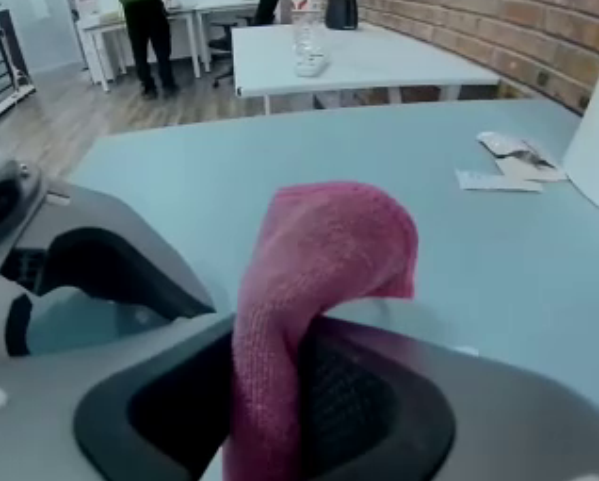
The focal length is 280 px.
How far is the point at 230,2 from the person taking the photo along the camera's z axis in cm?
229.9

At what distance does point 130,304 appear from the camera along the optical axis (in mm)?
166

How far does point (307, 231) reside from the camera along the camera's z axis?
10.0 cm

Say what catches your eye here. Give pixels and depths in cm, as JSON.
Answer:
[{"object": "pink cloth", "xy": [306, 265], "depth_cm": 9.5}]

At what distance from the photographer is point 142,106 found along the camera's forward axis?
2079 millimetres

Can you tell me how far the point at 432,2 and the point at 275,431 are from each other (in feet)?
3.276

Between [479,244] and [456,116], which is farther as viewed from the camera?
[456,116]

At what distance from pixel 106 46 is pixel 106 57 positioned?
0.160 m

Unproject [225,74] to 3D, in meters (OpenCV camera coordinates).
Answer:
(-0.715, -1.588, 2.370)

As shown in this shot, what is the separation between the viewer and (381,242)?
102mm

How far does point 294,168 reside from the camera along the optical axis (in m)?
0.265

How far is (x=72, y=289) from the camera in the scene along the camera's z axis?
0.557 feet

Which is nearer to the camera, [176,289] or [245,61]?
[176,289]

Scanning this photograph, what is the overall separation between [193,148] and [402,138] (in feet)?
0.787

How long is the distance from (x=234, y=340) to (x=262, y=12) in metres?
2.598

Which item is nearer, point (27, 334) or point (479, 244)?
point (27, 334)

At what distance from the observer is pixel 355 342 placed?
0.085 m

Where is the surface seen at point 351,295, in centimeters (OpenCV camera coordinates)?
(1.8, 1.9, 10.1)
